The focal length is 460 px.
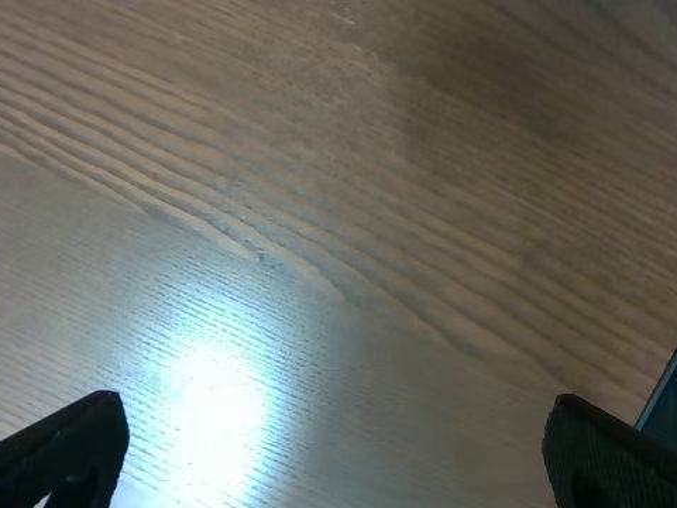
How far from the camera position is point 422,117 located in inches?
10.98

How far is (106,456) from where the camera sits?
0.088m

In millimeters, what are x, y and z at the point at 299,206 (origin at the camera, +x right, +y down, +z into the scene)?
(-24, -30, 287)

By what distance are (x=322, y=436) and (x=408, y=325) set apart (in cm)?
9.5

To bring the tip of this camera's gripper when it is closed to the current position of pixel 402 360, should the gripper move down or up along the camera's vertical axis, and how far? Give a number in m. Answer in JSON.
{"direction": "down", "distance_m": 0.035}

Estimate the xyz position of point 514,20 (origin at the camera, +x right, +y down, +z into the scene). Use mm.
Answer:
(104, -138, 271)

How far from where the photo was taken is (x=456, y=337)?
29.6cm

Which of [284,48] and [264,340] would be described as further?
[264,340]

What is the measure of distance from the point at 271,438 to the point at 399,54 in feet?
0.849

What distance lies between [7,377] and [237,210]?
0.196 metres

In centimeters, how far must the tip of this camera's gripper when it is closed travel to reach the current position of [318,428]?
22.6

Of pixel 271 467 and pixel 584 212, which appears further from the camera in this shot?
pixel 271 467

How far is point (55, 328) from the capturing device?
299mm

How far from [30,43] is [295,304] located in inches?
9.06

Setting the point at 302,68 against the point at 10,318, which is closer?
the point at 302,68

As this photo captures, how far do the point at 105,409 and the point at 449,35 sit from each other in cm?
26.9

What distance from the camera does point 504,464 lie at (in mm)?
306

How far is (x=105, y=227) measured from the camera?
29.0 cm

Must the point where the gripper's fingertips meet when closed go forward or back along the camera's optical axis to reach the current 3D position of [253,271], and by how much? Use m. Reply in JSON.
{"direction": "forward", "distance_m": 0.197}

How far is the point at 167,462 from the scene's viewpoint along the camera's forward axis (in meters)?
0.310

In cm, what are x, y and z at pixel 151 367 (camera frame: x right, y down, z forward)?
(-12.4, 7.5, 30.2)

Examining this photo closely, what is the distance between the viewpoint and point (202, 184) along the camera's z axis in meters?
0.286

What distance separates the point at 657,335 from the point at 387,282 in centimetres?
17.7

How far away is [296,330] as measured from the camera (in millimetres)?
297

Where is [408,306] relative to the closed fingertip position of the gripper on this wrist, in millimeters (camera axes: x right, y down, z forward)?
(47, 0, 198)
